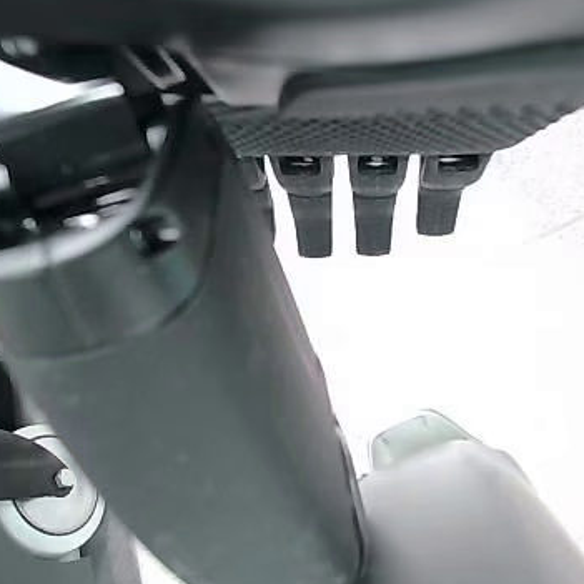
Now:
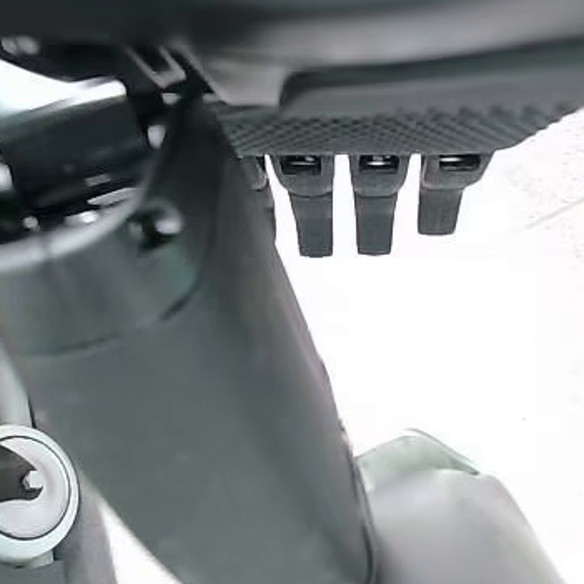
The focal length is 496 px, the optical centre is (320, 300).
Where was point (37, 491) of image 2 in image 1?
[68, 489]
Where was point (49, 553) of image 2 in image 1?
[77, 549]
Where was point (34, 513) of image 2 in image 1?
[65, 510]
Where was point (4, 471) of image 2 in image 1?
[38, 468]
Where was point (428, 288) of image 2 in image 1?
[445, 295]
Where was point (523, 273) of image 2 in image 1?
[538, 280]
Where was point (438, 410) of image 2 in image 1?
[456, 412]
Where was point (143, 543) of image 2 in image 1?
on the gripper
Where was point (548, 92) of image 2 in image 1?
on the gripper
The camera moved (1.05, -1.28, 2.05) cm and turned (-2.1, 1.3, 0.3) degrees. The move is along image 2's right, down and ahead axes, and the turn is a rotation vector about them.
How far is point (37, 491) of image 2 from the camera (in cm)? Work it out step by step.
Match in image 1: (68, 489)
Lens distortion: small
Corrected for the turn = (68, 489) rotated by (2.1, -1.3, -0.3) degrees = (58, 472)
Shift in x = 58 - 37 = 21 px
Pixels from centre = 58 - 320 = -262 px
Depth = (focal length · move right - pixels from centre · move ahead) / shift = (496 · 1.05 - (-262) · 2.05) / 21 = (520.8 - (-537.1)) / 21 = 1057.9 / 21 = 50.4 cm
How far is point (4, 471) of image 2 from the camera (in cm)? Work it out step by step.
Match in image 1: (38, 468)
Lens distortion: small
Corrected for the turn = (38, 468) rotated by (2.1, -1.3, -0.3) degrees = (27, 452)
Shift in x = 27 - 4 = 23 px
Pixels from centre = 27 - 320 = -293 px
Depth = (focal length · move right - pixels from centre · move ahead) / shift = (496 · 1.05 - (-293) · 2.05) / 23 = (520.8 - (-600.65)) / 23 = 1121.45 / 23 = 48.8 cm
